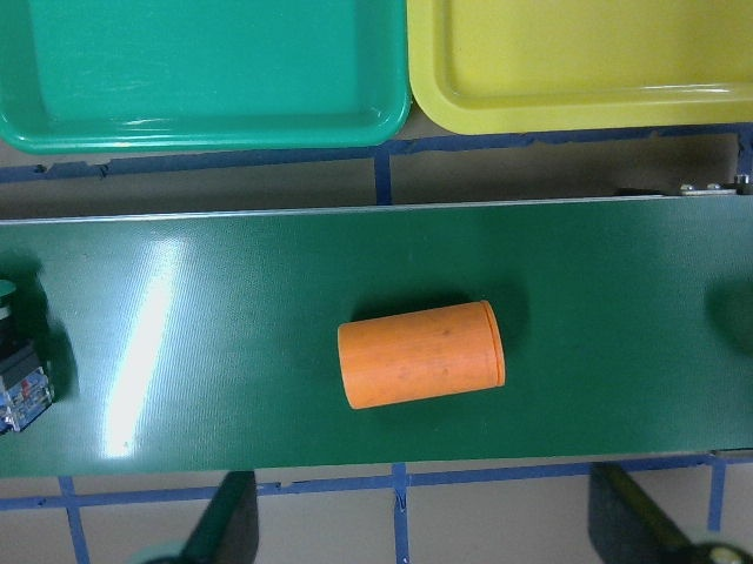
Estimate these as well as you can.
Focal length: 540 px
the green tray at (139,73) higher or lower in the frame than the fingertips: higher
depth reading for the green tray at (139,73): 33.7 cm
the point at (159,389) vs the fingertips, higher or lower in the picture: higher
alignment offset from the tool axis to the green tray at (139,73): 16.1 cm left / 17.1 cm up
